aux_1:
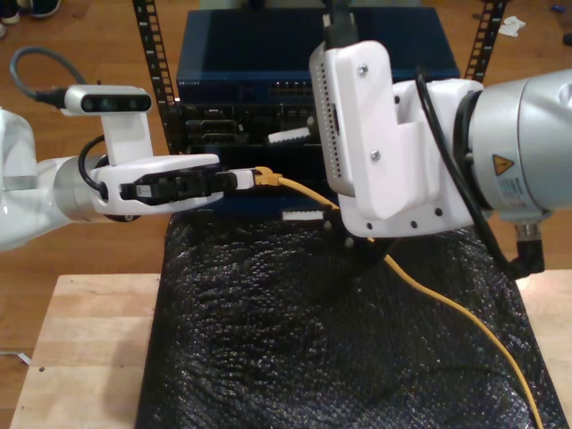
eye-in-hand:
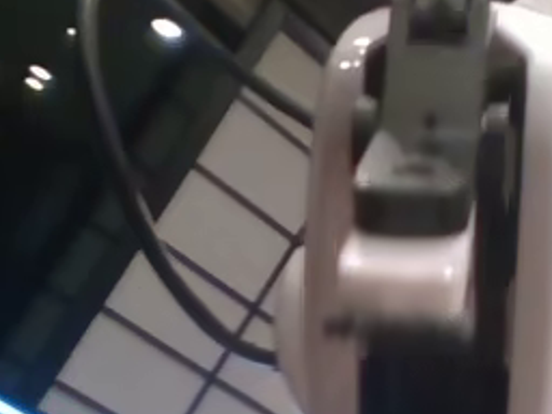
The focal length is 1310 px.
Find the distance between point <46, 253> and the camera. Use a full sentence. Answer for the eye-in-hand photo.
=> The z-distance from the camera to point <46, 253> is 248 centimetres.
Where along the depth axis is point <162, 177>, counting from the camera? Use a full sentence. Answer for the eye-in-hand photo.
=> The range from the camera to point <162, 177> is 261 centimetres.
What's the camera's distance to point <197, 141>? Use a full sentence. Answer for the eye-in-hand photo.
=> The depth at point <197, 141> is 264 centimetres.
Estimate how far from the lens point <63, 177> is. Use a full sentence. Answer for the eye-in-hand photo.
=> The z-distance from the camera to point <63, 177> is 250 centimetres.
